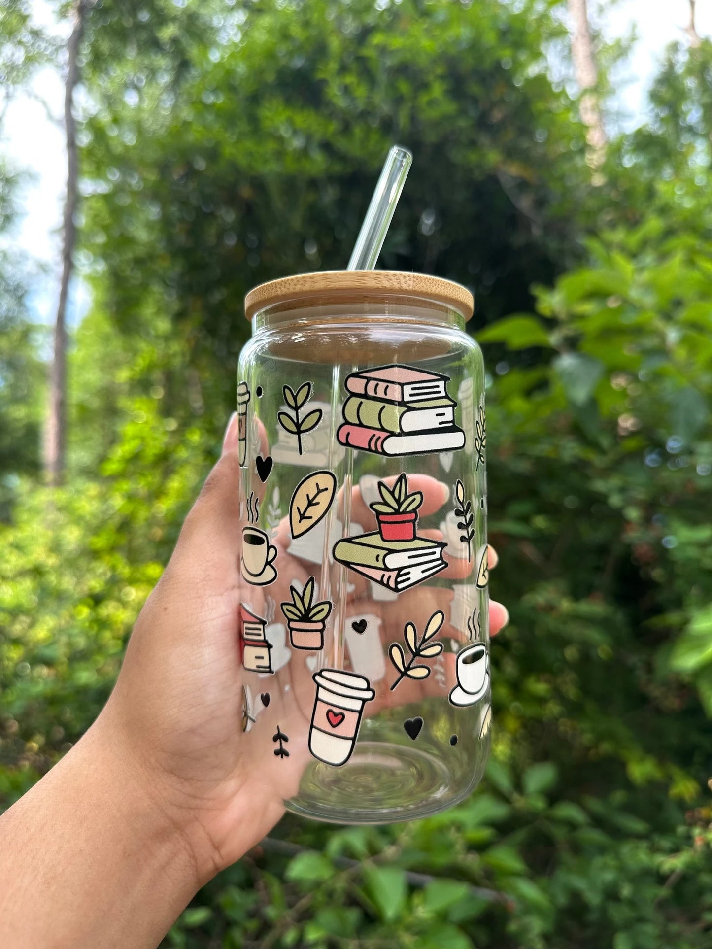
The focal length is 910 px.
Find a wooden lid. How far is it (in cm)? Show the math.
Pixel: (359, 289)
Edges: (245, 297), (467, 289)
Apparent size = sqrt((467 - 245)^2 + (297 - 289)^2) = 222 px
Real size: about 6.1 cm
Depth = focal length * real size / apparent size = 910 * 6.1 / 222 = 25.0 cm
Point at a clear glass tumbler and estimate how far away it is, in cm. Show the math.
Pixel: (362, 544)
Edges: (355, 274), (370, 821)
Apparent size = sqrt((370 - 355)^2 + (821 - 274)^2) = 547 px
Real size: about 16.1 cm
Depth = focal length * real size / apparent size = 910 * 16.1 / 547 = 26.8 cm
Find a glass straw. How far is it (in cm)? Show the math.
Pixel: (381, 210)
Edges: (359, 269), (403, 148)
Apparent size = sqrt((403 - 359)^2 + (269 - 148)^2) = 129 px
Real size: about 4.0 cm
Depth = focal length * real size / apparent size = 910 * 4.0 / 129 = 28.2 cm
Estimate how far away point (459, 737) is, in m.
0.286
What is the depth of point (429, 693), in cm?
28.1
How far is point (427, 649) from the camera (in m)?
0.267
